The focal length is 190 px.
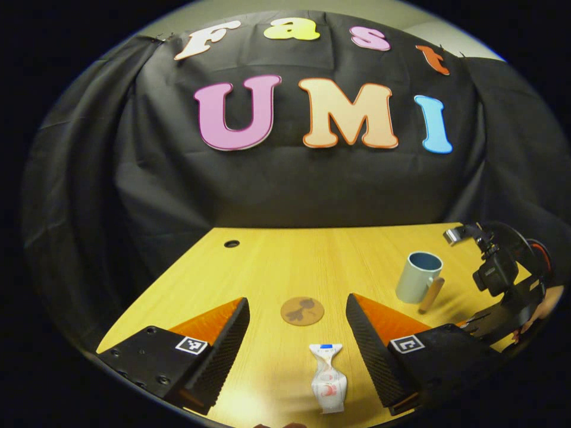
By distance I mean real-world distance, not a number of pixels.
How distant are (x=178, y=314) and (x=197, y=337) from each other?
276mm

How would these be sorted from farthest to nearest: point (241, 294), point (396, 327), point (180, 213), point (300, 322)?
point (180, 213)
point (241, 294)
point (300, 322)
point (396, 327)

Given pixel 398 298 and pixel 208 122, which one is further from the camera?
pixel 208 122

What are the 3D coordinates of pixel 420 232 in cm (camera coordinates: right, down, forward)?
(48.1, 7.2, 55.4)

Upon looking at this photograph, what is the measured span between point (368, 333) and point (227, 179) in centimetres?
67.4

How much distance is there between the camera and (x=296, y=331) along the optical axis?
239mm

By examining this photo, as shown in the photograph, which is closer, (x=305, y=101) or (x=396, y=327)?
(x=396, y=327)

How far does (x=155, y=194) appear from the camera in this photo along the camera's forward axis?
634 mm

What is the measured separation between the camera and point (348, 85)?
505 mm

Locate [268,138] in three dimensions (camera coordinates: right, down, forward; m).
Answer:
(-0.060, -0.289, 0.598)

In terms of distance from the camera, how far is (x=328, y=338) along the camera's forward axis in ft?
0.714

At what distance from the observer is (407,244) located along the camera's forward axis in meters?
0.479

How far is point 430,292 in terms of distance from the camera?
202 millimetres

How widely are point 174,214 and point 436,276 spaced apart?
82.7 centimetres

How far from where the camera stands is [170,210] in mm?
661

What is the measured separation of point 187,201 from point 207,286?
0.450 metres

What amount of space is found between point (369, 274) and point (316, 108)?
593 mm

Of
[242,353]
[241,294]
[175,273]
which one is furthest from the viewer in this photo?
[175,273]

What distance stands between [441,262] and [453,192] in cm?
63.8

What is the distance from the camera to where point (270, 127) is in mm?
576

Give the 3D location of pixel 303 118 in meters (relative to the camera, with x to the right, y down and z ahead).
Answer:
(0.053, -0.365, 0.566)

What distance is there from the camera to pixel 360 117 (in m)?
0.549
